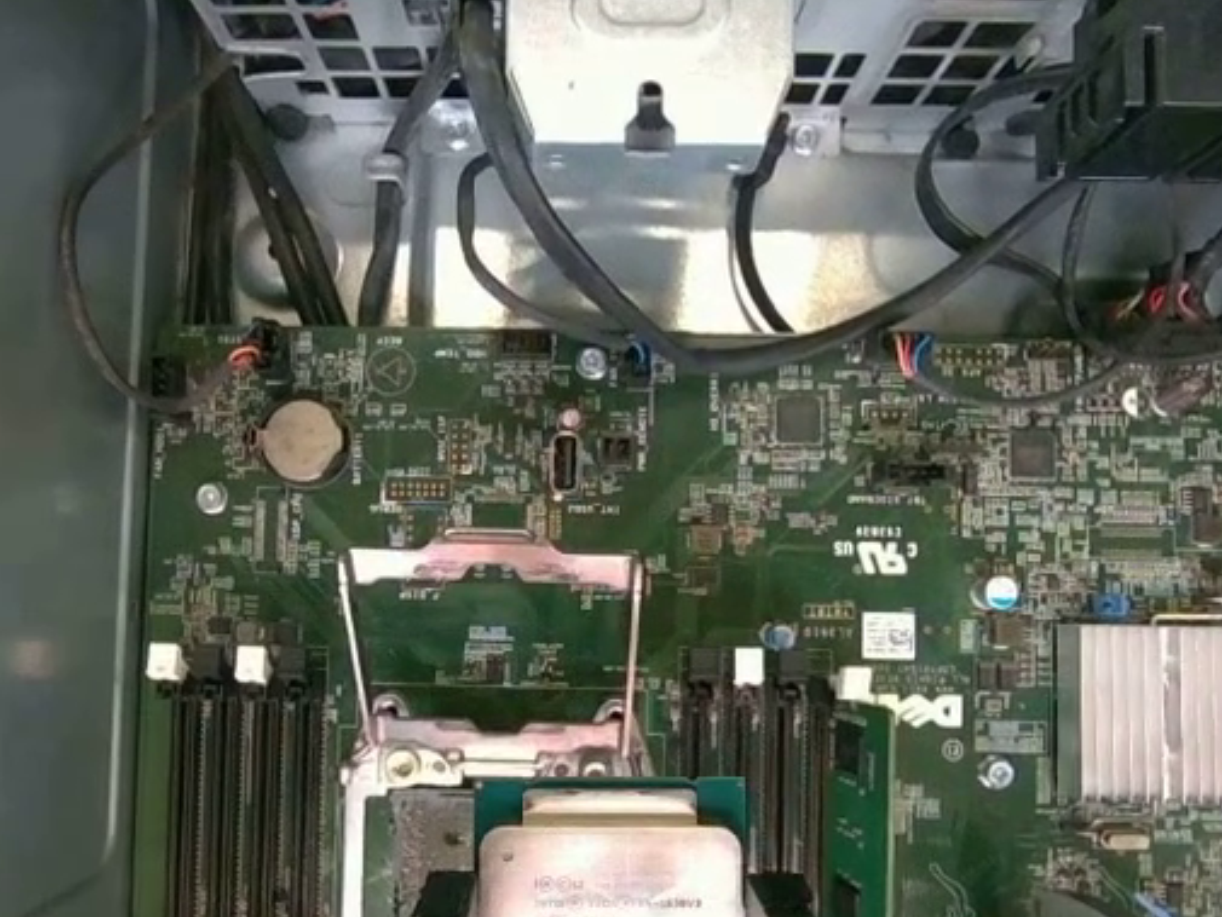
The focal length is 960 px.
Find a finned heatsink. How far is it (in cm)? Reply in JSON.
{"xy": [1165, 712], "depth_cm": 22.3}
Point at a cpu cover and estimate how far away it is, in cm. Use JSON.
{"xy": [492, 560], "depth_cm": 23.4}
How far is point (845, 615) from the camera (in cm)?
23.5
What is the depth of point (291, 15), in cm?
21.5
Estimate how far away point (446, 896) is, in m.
0.145
